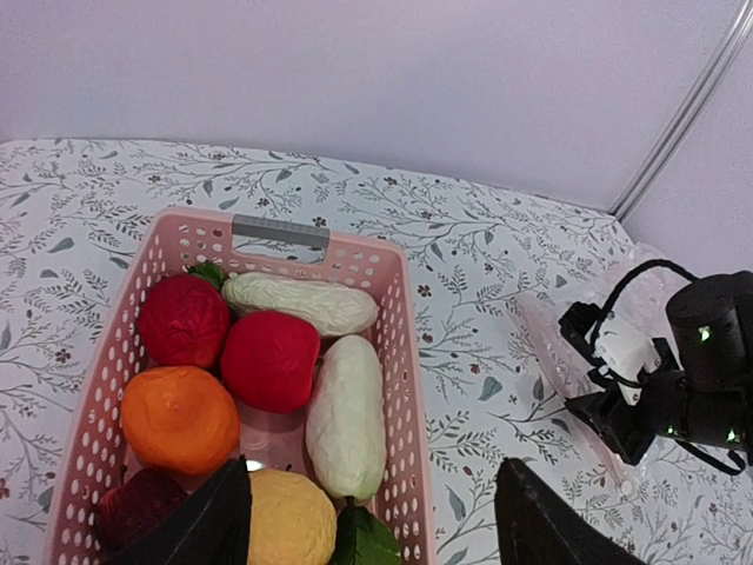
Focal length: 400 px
After spinning the image half a turn, is the maroon apple on the left-hand side?
no

If a perception system reported the maroon apple's side relative to the gripper in the camera view with left and right swapped by a bug, which side would it report, right or left?
right

Would the right arm have the shorter reach to the pink basket @ (184, 234), if arms stood at the photo's left and right edges?
no

